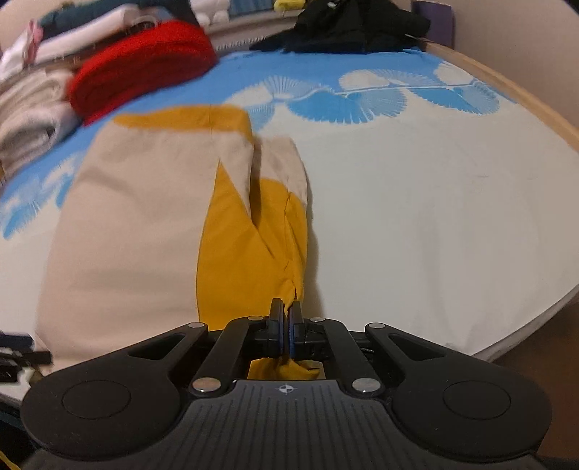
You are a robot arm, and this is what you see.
Prompt: Would the spot at pixel (409, 276) be farther from the viewpoint than the sheet at pixel (434, 217)? Yes or no?
Response: No.

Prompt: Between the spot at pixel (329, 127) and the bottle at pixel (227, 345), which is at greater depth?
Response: This photo doesn't show any bottle.

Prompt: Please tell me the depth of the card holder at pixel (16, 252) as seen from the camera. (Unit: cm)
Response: I can't find the card holder in this picture.

